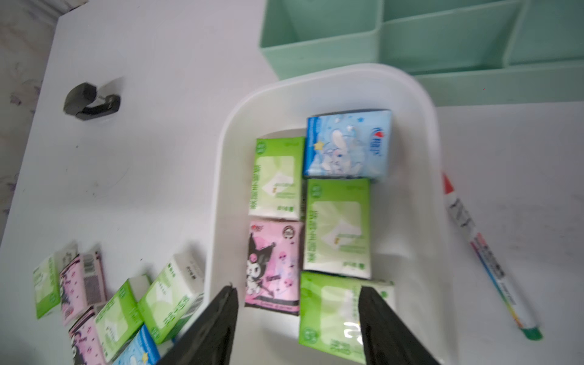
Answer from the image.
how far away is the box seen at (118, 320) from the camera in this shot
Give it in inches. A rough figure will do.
About 9 inches.
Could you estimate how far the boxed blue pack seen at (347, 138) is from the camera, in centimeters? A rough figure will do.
About 17 centimeters.
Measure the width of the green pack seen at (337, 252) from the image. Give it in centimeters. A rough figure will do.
About 5 centimeters.
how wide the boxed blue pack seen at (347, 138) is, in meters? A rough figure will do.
About 0.07 meters.
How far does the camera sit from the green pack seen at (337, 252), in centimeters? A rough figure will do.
About 16 centimeters.
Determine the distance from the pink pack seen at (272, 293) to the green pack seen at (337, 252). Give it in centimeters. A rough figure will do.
About 7 centimeters.
